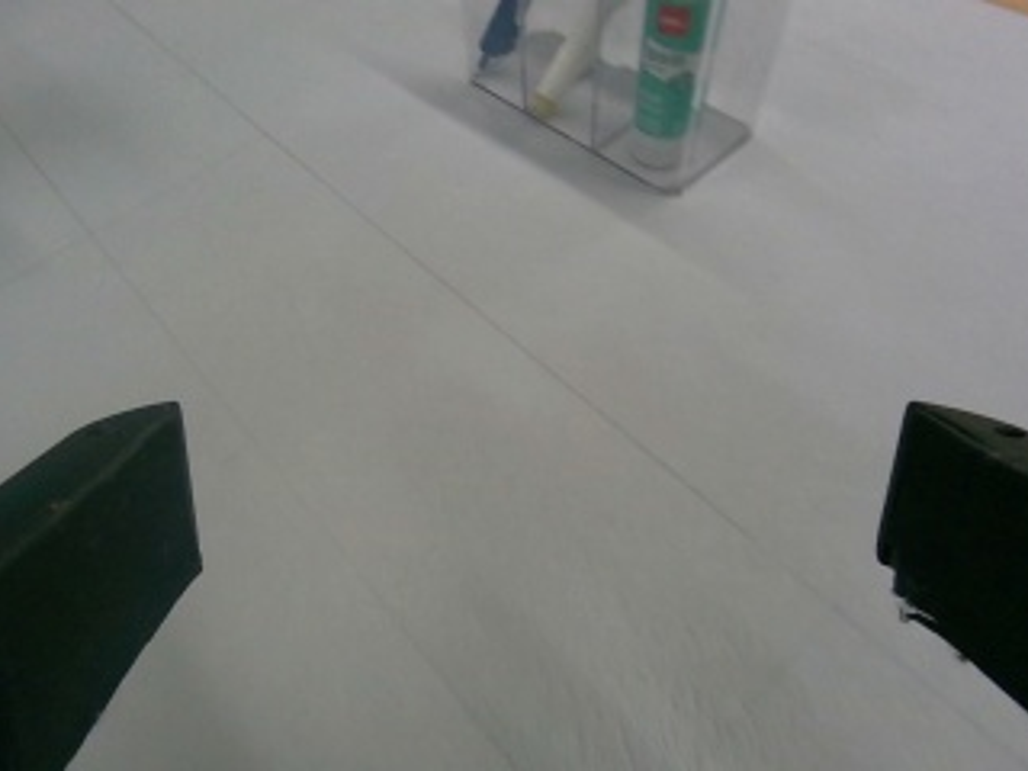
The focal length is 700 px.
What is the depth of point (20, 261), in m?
0.300
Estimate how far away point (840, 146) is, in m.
0.293
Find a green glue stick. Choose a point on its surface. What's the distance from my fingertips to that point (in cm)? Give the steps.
Where the fingertips would meet: at (526, 425), depth: about 11.2 cm
Green glue stick: at (660, 85), depth: about 25.0 cm
Ahead = object depth - fingertip depth = 25.0 - 11.2 = 13.8 cm
Right of the fingertips: about 5.9 cm
Down from the fingertips: about -11.4 cm
Straight-line distance = sqrt(ahead^2 + right^2 + down^2) = sqrt(13.8^2 + 5.9^2 + (-11.4)^2) = 18.8 cm
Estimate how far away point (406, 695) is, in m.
0.191
